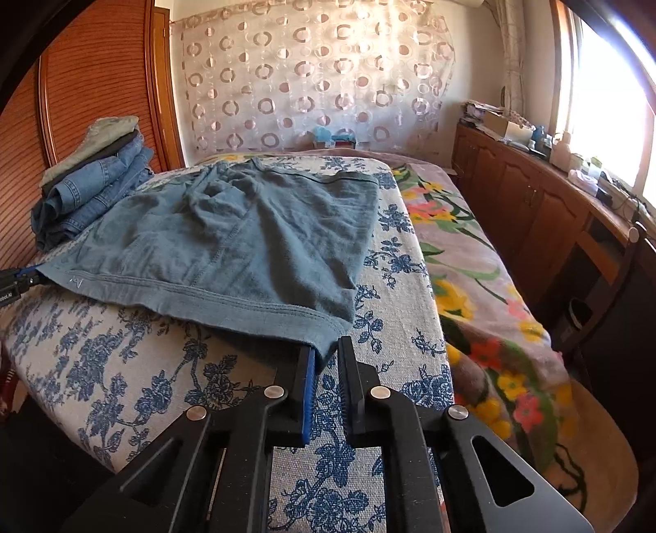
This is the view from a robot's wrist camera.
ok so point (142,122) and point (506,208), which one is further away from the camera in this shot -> Point (506,208).
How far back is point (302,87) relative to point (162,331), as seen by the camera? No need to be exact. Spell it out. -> One thousand four hundred thirty-five millimetres.
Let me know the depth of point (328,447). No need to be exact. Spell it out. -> One hundred fourteen millimetres.
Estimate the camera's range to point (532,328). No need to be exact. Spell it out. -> Four hundred twenty-five millimetres.
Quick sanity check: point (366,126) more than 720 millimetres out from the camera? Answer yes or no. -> Yes.
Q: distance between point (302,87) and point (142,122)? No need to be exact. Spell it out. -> One thousand two hundred eighty-three millimetres.
